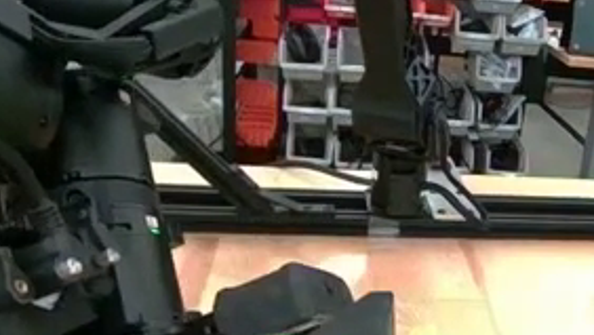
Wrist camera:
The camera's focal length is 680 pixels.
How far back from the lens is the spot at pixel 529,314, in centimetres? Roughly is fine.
54 centimetres.

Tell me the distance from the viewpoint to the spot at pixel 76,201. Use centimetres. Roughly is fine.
27 centimetres.

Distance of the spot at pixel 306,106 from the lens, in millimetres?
2399 millimetres.

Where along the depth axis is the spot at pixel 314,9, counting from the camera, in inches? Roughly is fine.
91 inches.

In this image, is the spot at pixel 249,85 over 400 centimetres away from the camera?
No.

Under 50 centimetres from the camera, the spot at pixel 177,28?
Yes.

